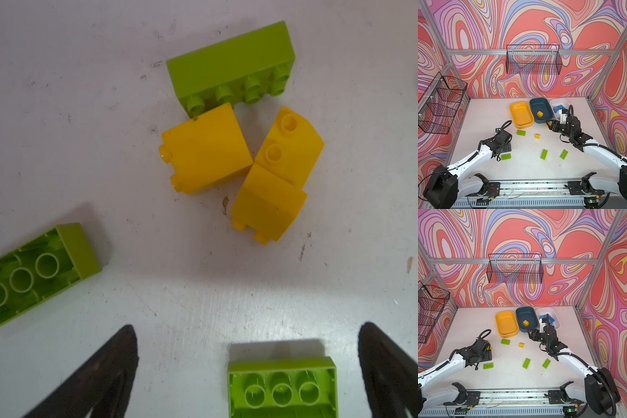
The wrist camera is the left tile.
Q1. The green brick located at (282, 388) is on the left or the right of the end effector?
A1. Pretty sure it's right.

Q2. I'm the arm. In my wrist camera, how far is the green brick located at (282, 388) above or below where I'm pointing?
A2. Jog 2.9in down.

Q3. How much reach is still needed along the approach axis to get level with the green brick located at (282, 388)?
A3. 0.9in.

